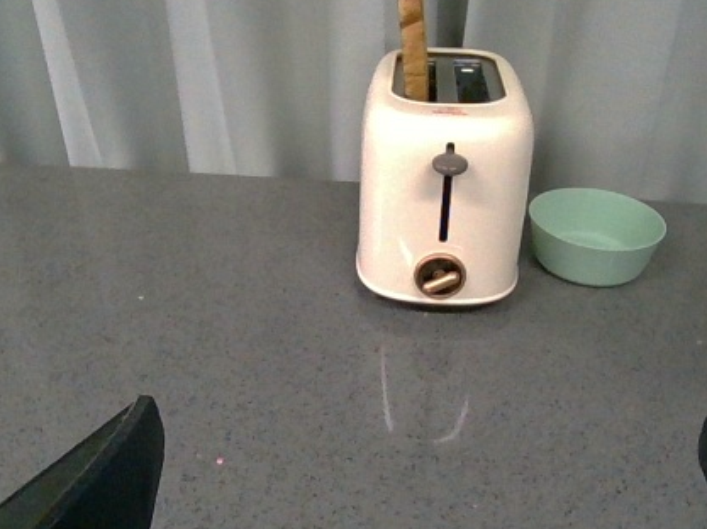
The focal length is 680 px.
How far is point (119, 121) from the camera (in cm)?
78.0
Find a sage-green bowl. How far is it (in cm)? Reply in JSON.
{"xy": [621, 226], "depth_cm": 65.4}
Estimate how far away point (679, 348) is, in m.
0.522
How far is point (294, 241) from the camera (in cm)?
66.2
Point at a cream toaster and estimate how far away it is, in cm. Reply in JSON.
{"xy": [446, 158], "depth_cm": 45.9}
